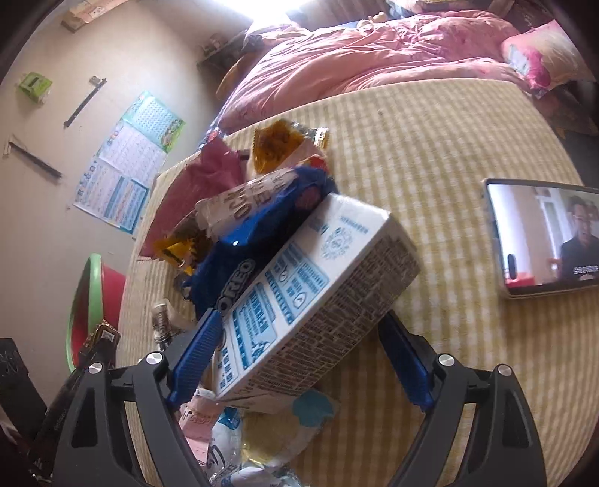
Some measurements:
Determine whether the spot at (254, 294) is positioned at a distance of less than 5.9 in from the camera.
yep
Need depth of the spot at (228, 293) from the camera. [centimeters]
13.6 cm from the camera.
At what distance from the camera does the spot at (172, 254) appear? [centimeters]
Looks like 17.3 cm.
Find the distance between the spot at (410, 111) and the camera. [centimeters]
About 16.2 cm from the camera.
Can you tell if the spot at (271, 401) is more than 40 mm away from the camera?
yep
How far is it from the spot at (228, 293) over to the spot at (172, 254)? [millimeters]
My estimate is 76 mm.
